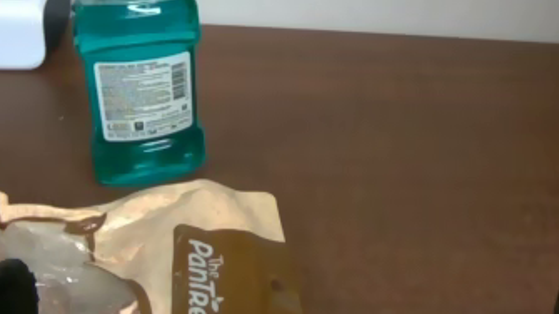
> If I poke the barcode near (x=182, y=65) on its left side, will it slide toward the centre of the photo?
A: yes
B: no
A: yes
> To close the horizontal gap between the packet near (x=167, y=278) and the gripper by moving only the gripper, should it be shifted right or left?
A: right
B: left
B: left
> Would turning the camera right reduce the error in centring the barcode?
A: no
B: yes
A: no
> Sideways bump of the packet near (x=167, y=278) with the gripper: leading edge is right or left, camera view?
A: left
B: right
A: left
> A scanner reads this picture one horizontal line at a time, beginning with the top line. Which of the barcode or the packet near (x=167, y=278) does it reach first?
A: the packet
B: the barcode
B: the barcode
